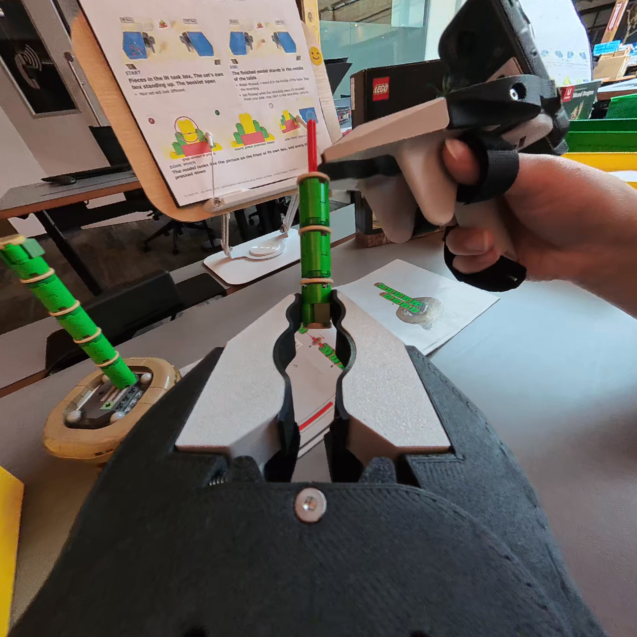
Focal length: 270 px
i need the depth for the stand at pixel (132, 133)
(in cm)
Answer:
32.7 centimeters.
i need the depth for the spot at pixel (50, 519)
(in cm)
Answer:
20.9 centimeters.
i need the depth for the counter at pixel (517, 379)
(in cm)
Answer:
26.2 centimeters.
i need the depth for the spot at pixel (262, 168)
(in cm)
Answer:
40.8 centimeters.
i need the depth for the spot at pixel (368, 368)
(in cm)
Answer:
8.5 centimeters.
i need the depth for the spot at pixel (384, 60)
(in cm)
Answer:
445.2 centimeters.
